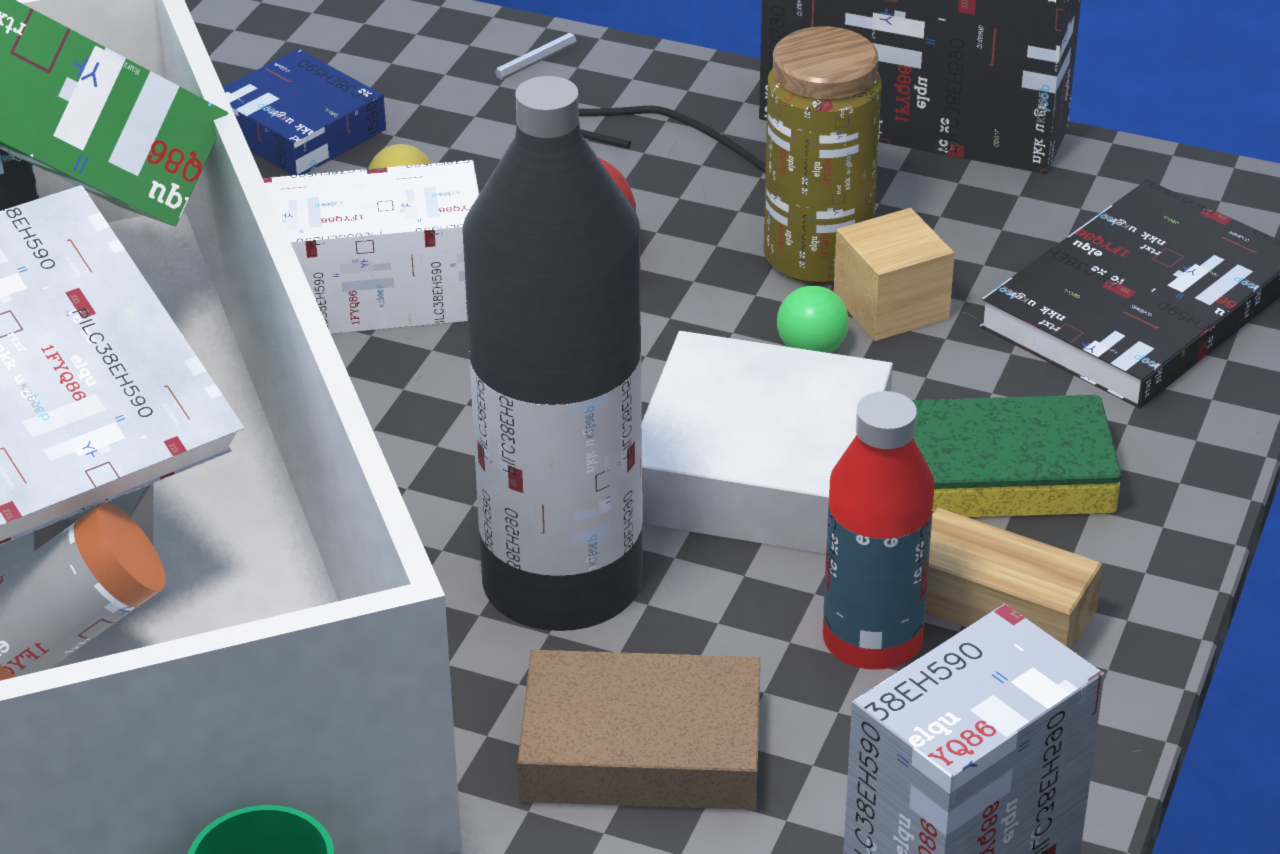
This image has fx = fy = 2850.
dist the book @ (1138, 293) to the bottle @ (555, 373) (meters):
0.46
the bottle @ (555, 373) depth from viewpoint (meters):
1.42
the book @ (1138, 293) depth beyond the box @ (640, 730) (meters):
0.29
